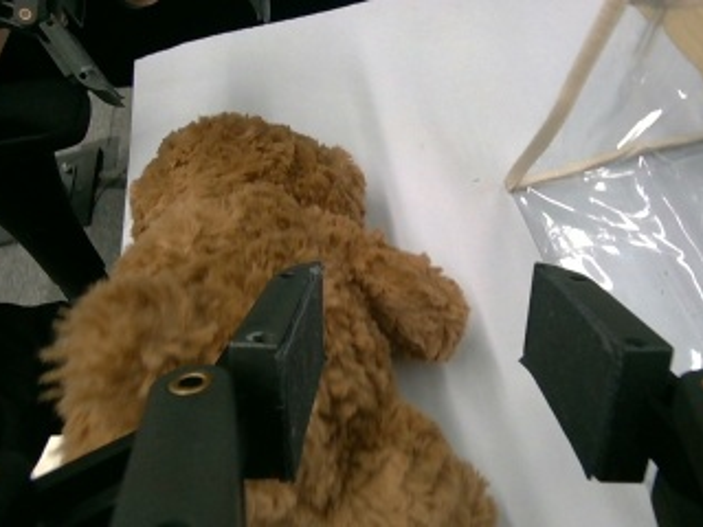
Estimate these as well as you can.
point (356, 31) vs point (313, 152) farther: Point (356, 31).
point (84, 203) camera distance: 55.0 inches.
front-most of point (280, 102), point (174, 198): Point (174, 198).
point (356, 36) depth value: 19.2 inches.
